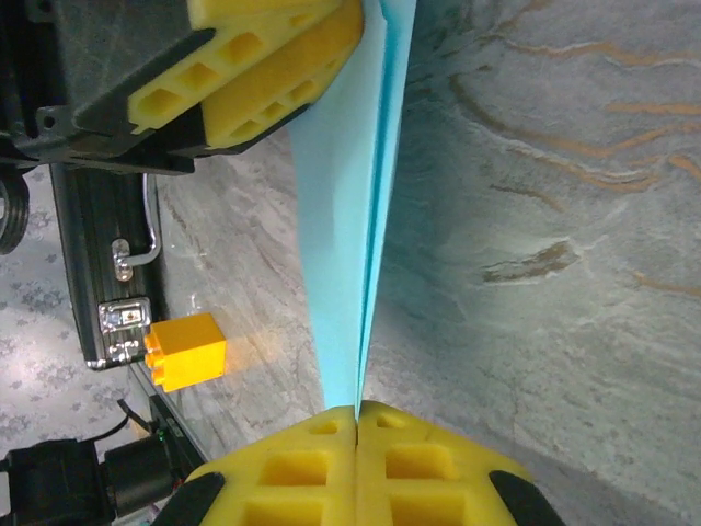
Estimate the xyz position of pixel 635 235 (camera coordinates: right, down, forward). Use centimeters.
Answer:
(5.3, -0.5, 7.9)

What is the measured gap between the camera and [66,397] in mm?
644

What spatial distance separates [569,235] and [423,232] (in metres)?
0.042

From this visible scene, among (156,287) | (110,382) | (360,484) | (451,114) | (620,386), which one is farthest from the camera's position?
(110,382)

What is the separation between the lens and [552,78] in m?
0.086

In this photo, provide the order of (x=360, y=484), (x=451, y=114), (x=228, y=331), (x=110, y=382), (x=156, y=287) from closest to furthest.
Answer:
(x=360, y=484)
(x=451, y=114)
(x=228, y=331)
(x=156, y=287)
(x=110, y=382)

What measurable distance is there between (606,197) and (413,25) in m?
0.068

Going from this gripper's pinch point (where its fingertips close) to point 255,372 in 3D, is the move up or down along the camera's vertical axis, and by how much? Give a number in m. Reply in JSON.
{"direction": "down", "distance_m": 0.026}

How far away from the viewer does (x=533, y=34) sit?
0.290ft

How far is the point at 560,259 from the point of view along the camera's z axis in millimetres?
91

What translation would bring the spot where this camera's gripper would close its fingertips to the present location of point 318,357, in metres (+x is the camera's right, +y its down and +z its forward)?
(-0.015, 0.004, 0.086)

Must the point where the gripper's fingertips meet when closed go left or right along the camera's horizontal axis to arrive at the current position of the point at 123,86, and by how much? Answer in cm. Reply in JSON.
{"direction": "left", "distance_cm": 4.9}

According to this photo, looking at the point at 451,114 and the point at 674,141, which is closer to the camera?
the point at 674,141

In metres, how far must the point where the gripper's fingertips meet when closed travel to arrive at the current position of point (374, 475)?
0.030

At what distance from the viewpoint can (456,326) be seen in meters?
0.117

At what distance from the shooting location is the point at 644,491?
0.275 ft

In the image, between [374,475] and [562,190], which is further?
[562,190]

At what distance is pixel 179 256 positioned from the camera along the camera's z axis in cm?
33.9

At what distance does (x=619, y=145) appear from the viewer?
0.079 m

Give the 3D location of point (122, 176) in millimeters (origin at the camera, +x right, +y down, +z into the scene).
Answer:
(-190, -71, 351)

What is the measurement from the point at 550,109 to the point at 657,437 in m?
0.068

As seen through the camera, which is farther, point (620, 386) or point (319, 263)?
point (319, 263)

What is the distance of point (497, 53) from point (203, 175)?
0.694 feet

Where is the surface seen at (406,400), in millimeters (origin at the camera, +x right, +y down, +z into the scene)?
(18, 44, 138)

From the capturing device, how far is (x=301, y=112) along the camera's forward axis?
0.156 m

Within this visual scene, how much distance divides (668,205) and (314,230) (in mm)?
116

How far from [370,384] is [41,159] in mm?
120
